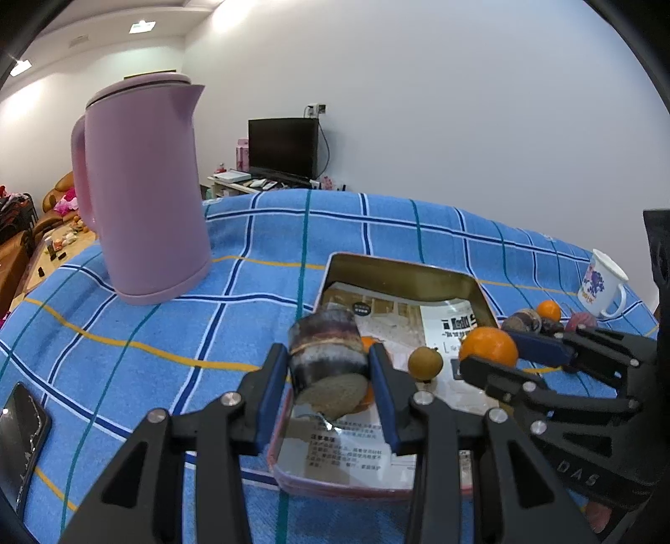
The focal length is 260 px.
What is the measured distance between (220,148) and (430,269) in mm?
2995

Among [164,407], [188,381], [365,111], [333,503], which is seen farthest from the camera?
[365,111]

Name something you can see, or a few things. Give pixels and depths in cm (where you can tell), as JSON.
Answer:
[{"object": "mug", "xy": [603, 285]}, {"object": "small brown fruit", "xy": [425, 363], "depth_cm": 17.0}, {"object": "metal tray", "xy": [401, 267], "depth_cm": 24.2}, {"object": "purple sugarcane chunk", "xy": [326, 356], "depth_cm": 10.5}, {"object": "phone", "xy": [21, 439]}, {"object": "pink kettle", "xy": [142, 188], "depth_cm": 17.3}]

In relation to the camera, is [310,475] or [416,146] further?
[416,146]

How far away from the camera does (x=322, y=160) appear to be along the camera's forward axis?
5.438 ft

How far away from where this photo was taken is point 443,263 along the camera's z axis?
329 mm

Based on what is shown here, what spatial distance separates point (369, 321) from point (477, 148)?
1290mm

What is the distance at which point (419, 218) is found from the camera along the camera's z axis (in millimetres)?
346

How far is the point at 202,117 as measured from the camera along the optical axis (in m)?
2.450

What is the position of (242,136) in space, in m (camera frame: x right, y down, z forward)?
(-0.840, -1.474, 2.105)

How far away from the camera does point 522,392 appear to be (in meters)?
0.084

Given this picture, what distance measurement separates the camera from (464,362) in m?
0.126

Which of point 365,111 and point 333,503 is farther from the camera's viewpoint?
point 365,111

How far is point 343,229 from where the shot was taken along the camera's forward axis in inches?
12.90

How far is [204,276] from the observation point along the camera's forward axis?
272mm

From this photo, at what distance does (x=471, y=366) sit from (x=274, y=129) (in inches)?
78.62

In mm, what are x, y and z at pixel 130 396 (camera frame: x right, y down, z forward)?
(-147, 82, 135)

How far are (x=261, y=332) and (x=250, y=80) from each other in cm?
256.1
